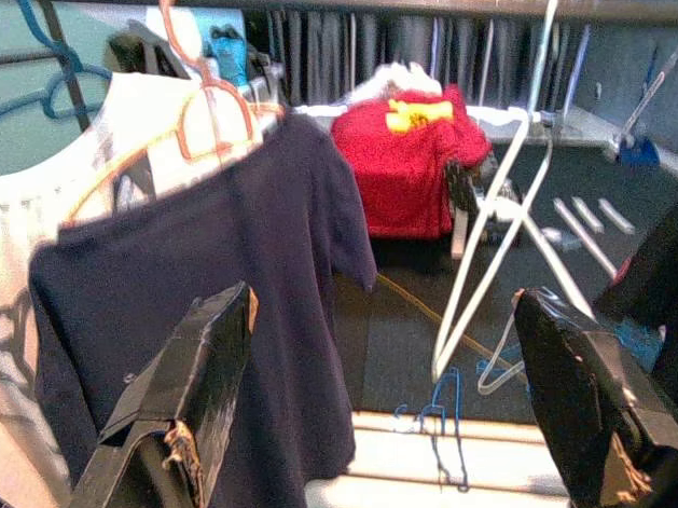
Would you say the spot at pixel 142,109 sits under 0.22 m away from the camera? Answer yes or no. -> No
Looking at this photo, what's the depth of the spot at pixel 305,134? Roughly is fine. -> Around 45 cm
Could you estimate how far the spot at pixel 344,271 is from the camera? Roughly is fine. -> Around 55 cm
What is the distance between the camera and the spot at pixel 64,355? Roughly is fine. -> Around 37 cm
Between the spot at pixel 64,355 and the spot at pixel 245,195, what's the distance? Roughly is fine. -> Around 21 cm
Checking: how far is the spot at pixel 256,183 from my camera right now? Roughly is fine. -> Around 43 cm
